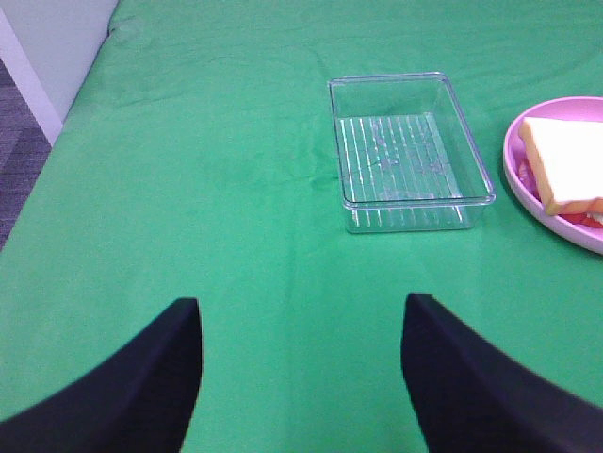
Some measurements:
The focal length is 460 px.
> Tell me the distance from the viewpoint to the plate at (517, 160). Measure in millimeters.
About 484 mm from the camera.
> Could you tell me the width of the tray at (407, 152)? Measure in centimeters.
Somewhere near 13.7 cm.
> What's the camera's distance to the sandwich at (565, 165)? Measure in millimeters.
The camera is 430 mm from the sandwich at (565, 165).
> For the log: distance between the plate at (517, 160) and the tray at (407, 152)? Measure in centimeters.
~11.1 cm
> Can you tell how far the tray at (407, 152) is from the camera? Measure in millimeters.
Looks like 510 mm.
